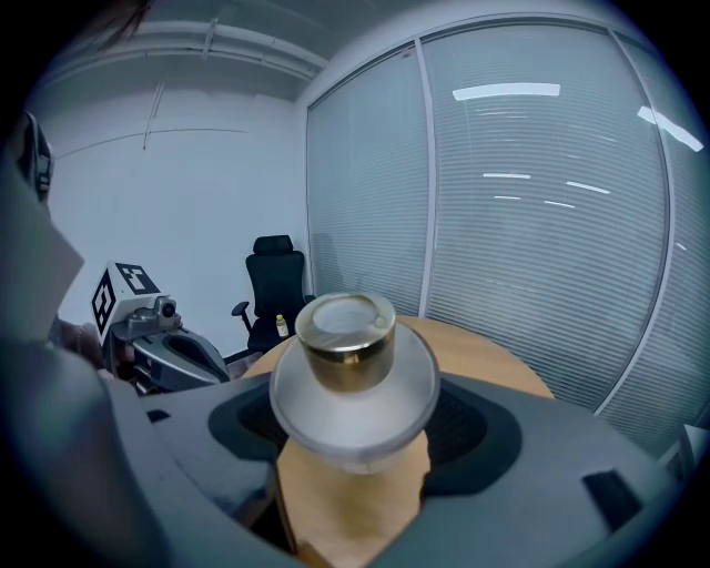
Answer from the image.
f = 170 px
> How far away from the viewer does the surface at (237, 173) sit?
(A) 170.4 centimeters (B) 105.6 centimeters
B
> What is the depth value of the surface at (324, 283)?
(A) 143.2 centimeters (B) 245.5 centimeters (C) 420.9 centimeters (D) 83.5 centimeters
A
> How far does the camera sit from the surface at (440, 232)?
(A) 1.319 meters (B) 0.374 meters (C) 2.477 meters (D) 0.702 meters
D
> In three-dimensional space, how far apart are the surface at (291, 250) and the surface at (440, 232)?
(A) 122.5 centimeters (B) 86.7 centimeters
A
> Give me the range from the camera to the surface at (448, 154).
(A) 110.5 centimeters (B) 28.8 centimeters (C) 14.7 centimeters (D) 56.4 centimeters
D
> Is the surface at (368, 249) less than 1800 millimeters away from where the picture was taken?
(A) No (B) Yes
B
